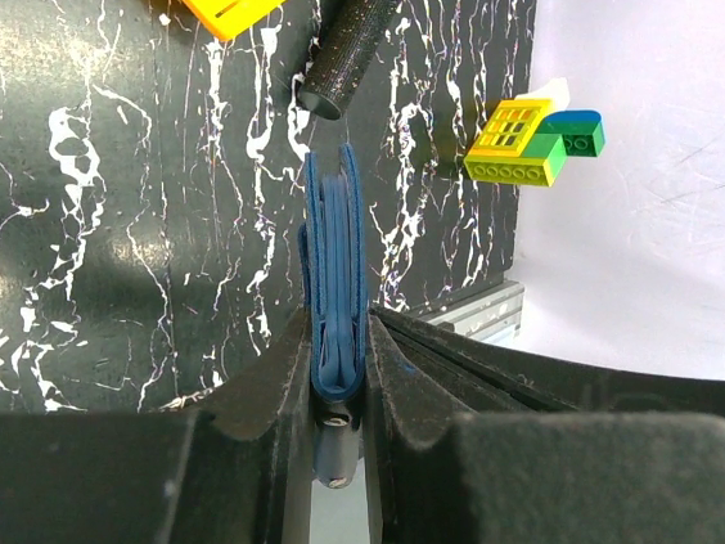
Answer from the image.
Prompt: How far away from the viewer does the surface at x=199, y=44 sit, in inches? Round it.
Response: 13in.

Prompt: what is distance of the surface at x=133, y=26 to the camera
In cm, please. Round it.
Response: 29cm.

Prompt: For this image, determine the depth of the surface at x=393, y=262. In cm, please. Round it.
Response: 52cm.

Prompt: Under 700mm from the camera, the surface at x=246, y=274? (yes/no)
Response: Yes.

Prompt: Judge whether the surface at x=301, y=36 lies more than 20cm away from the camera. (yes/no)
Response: Yes.

